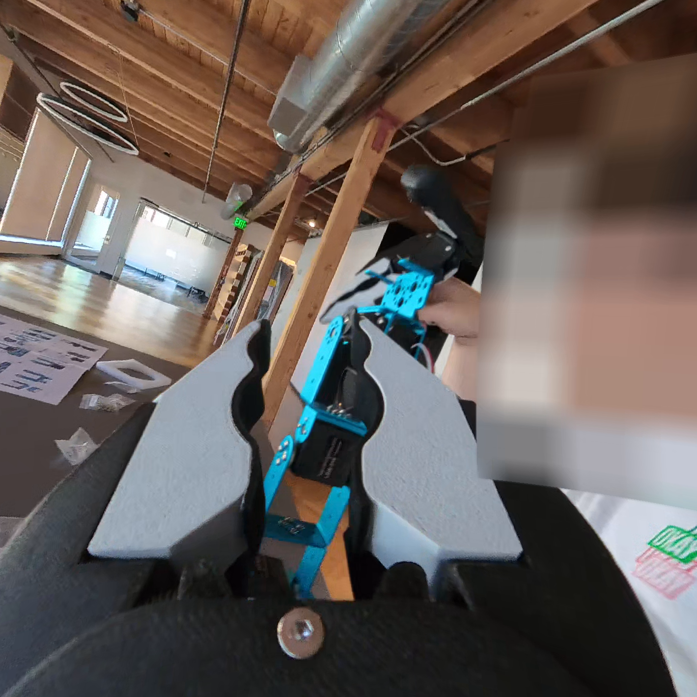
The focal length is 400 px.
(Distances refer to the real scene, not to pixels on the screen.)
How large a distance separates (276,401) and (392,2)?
2524mm

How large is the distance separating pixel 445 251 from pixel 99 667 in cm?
41.1

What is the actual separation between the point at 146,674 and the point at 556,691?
4.7cm

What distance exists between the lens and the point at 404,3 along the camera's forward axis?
71.53 inches

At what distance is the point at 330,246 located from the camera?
3.11 metres

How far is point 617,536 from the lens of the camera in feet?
0.95

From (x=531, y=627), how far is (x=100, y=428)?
664 mm

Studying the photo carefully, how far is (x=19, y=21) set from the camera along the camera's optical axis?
4.64 metres

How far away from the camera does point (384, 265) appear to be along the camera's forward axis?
445 millimetres

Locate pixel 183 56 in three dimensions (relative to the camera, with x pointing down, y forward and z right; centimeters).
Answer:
(-334.1, 443.2, -191.7)

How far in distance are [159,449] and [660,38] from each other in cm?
310.6

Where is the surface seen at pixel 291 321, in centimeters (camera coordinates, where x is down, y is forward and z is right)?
(-21.2, 312.2, -48.1)

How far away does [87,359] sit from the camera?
82.0cm

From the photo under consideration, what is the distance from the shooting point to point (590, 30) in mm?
2068

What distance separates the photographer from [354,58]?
90.59 inches

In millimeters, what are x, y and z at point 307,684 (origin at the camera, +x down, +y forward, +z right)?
(39, 45, -5)

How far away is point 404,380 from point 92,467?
72mm

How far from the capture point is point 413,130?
3.27 m
